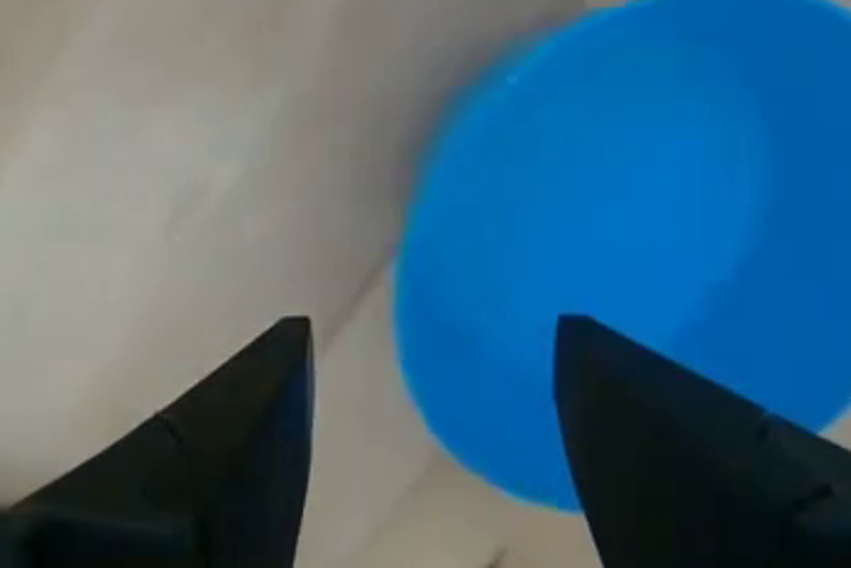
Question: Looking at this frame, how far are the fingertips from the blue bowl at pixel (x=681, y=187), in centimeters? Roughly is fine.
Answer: 12

